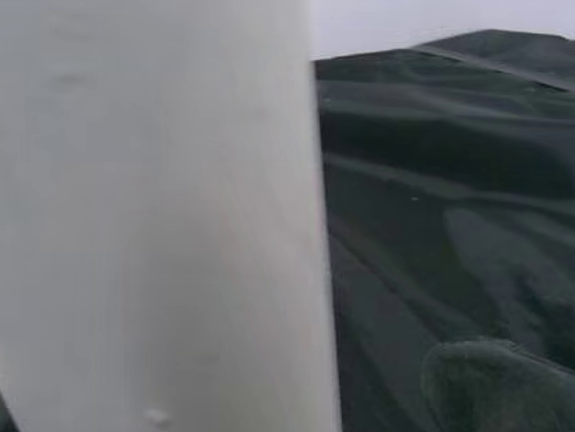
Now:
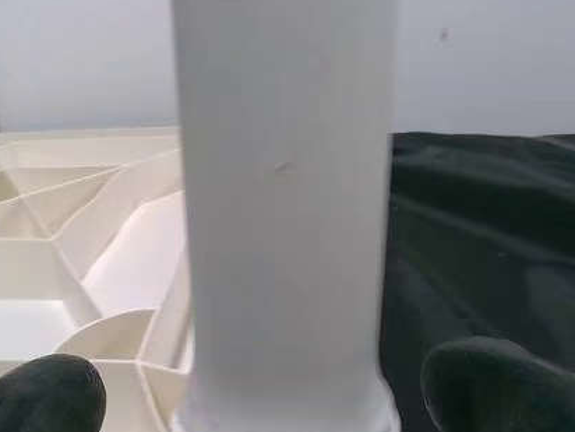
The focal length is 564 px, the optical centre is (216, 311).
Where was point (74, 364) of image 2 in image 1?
on the gripper
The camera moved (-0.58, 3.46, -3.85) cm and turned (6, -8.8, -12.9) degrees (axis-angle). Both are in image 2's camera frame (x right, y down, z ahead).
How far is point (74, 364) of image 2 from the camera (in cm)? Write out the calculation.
Same point in image 1: it moves with the camera, so can't triangulate
Estimated depth ~ 9.2 cm
